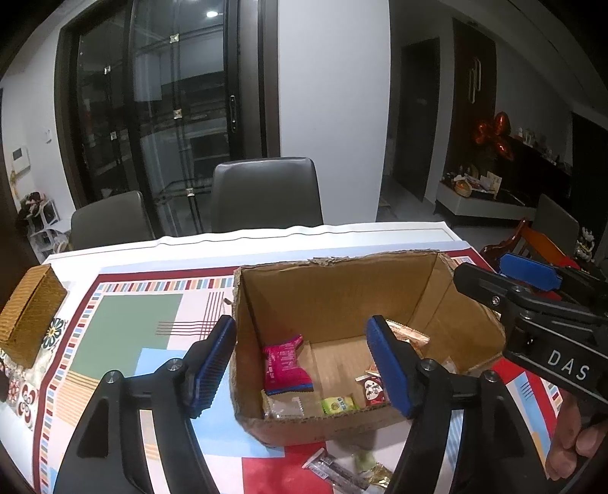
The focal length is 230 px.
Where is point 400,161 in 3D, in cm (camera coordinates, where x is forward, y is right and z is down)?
(296.0, 142.9, -140.4)

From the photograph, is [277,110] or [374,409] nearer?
[374,409]

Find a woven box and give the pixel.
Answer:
[30, 312]

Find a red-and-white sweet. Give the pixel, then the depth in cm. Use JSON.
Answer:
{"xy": [374, 391], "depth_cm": 23.3}

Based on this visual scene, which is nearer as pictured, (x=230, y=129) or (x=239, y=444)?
(x=239, y=444)

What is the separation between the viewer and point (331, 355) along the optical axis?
0.295m

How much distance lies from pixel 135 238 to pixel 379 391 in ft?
2.476

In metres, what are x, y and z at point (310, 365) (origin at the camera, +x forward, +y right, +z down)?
(0.277, 0.012, 0.137)

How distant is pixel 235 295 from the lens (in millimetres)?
191

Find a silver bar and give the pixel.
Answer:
(331, 469)

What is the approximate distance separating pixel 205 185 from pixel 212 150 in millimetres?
232

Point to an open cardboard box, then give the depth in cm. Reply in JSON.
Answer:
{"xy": [334, 262], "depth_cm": 23.1}

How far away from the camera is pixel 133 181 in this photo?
1.230 metres

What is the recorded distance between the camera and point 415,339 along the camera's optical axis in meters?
0.263

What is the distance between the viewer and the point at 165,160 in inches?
46.35

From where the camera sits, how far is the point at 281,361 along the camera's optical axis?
0.822 feet

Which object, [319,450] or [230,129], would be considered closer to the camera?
[319,450]

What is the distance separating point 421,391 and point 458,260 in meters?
0.528

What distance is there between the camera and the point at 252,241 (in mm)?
535

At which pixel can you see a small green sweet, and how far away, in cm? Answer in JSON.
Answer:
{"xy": [338, 405], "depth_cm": 22.3}

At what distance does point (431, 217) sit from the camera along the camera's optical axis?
2206 mm

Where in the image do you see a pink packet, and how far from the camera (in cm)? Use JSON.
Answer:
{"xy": [285, 365], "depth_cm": 24.8}

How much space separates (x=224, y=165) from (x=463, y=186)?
6.827 feet
